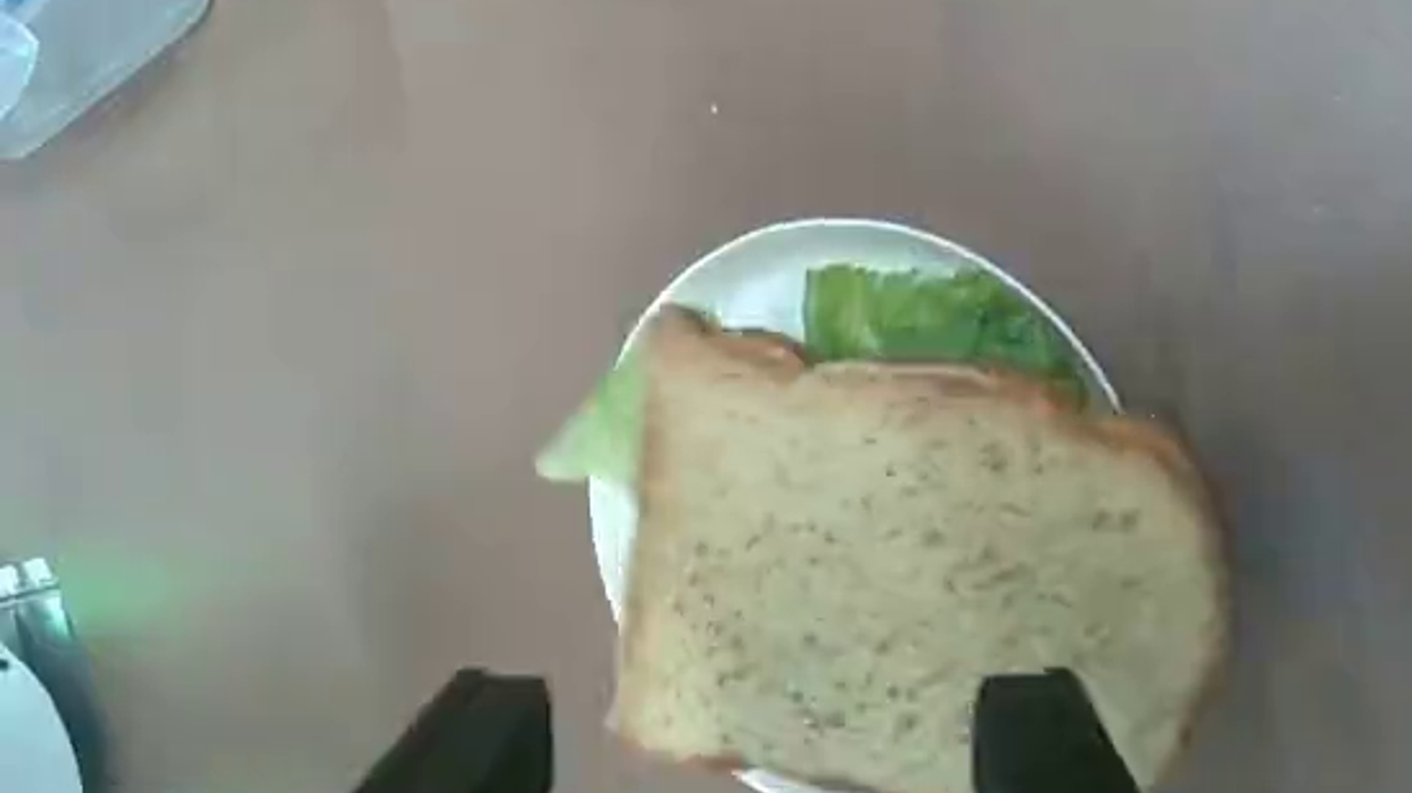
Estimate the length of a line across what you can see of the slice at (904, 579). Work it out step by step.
Actual size ≈ 13.8 cm
Edges: (641, 528), (1223, 641)
Apparent size = sqrt((1223 - 641)^2 + (641 - 528)^2) = 593 px
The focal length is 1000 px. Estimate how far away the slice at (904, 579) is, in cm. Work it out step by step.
Depth = focal length * actual size / apparent size = 1000 * 13.8 / 593 = 23.3 cm
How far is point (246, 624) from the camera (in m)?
0.475
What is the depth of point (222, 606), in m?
0.482
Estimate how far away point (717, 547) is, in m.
0.241
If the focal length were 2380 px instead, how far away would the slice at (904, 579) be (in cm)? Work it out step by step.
Depth = focal length * actual size / apparent size = 2380 * 13.8 / 593 = 55.4 cm
